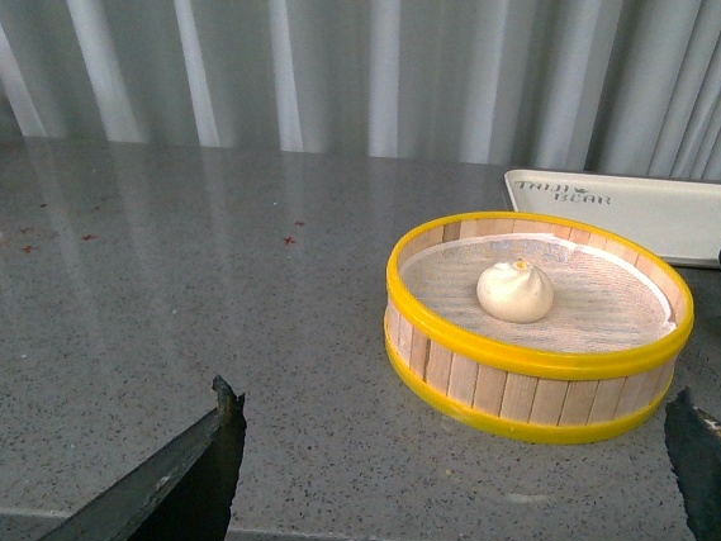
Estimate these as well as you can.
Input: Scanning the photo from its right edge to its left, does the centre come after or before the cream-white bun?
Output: after
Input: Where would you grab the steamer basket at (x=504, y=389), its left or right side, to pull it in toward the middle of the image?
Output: left
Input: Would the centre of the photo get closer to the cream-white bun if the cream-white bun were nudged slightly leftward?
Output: yes
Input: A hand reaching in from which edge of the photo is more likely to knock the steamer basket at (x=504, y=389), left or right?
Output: right
